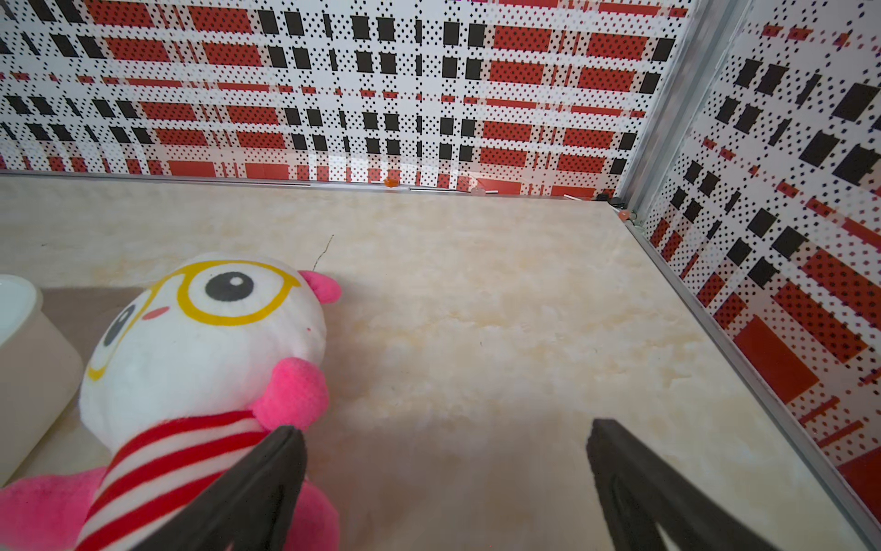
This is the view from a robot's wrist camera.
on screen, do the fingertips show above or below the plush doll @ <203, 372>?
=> below
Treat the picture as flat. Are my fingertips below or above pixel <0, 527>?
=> above
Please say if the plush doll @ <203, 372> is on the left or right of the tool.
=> left
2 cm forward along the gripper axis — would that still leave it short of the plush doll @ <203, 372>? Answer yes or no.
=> yes
